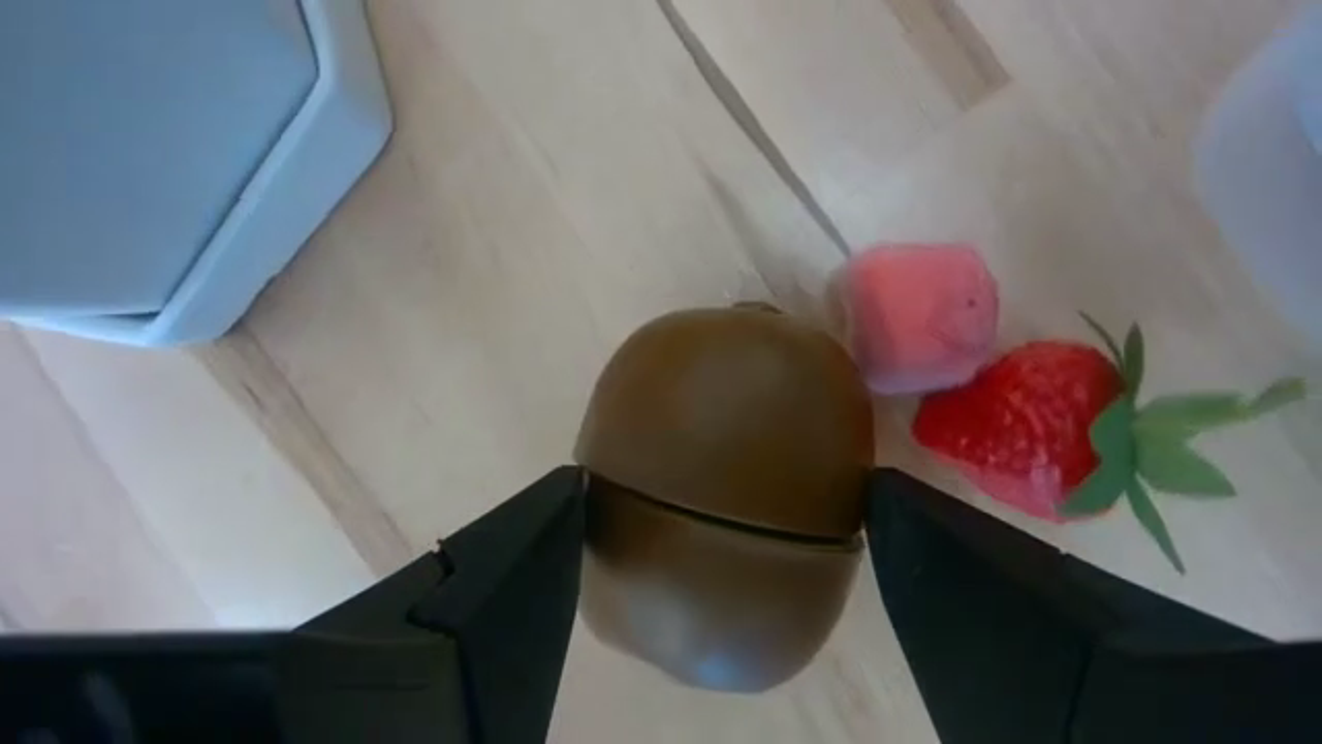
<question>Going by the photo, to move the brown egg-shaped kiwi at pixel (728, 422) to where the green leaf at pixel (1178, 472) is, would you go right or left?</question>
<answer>Right</answer>
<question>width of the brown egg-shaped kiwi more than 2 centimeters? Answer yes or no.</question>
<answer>Yes</answer>
